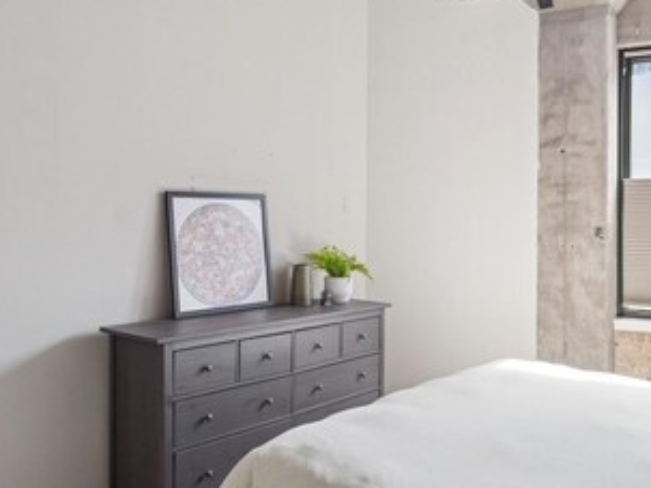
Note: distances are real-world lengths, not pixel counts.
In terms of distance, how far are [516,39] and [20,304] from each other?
3421mm

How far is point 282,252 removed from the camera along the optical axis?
14.3 feet

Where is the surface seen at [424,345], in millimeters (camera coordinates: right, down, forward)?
(713, 718, 4899)

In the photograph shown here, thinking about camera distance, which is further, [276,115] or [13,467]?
[276,115]

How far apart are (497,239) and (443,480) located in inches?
119

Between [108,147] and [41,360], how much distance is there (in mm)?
1022

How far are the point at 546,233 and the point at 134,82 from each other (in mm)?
2724

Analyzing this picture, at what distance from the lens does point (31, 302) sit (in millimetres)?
3187

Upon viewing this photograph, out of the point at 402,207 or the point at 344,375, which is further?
the point at 402,207

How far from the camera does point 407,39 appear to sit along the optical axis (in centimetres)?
489

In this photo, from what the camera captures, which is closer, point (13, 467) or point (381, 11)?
point (13, 467)

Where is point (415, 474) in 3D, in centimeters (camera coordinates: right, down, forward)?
(26, 66, 196)

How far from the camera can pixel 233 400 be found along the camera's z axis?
3.31 m

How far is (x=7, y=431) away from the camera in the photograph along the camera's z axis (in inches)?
123

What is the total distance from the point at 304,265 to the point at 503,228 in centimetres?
145

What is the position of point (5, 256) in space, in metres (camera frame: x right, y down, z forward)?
(-1.34, 0.06, 3.10)

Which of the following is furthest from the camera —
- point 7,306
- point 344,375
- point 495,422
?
point 344,375

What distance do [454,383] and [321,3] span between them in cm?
278

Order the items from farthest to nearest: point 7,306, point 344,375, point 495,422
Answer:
point 344,375, point 7,306, point 495,422

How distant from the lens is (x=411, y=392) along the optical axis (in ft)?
9.21

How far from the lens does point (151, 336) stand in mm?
3078

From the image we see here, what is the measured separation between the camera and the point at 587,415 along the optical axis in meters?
2.43

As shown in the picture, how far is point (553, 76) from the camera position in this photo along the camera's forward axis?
179 inches
